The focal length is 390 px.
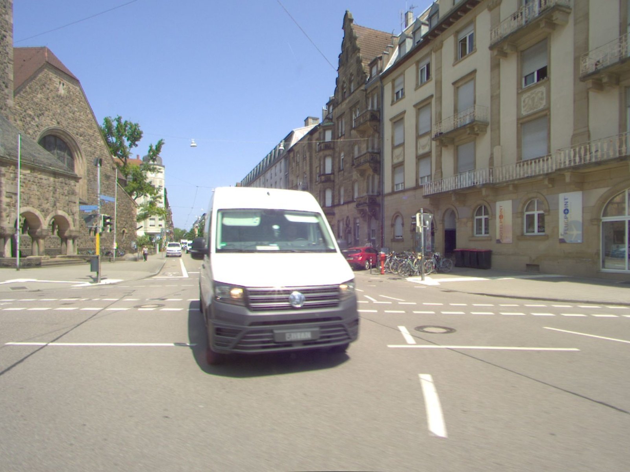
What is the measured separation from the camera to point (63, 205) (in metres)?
30.5

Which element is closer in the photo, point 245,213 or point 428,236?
point 245,213

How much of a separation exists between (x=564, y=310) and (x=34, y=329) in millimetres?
11886

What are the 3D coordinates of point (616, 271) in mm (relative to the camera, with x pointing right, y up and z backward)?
(12351, -1404, -15189)

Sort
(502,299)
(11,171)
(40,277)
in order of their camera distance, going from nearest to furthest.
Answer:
(502,299), (40,277), (11,171)

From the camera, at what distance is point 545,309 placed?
9.82 m

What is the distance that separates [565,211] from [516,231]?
2.89m

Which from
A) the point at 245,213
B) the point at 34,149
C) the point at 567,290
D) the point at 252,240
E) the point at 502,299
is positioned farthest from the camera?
the point at 34,149

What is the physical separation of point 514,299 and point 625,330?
17.5 feet

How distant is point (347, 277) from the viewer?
5230mm

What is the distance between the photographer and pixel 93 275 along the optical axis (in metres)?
21.9

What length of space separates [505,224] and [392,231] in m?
11.9

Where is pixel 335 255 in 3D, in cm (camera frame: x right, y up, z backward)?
(30, -28, -566)

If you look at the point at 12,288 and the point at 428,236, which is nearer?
the point at 12,288

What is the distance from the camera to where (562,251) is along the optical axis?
17258 mm

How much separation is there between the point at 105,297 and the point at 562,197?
18.9 m

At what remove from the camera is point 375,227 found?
34752 mm

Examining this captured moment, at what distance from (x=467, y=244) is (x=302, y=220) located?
64.0ft

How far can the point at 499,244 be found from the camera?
819 inches

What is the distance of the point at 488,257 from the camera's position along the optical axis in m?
21.1

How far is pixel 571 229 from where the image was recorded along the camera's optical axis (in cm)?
1683

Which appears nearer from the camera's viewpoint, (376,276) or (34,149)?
(376,276)

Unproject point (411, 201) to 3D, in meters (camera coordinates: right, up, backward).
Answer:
(7.37, 2.48, -29.02)
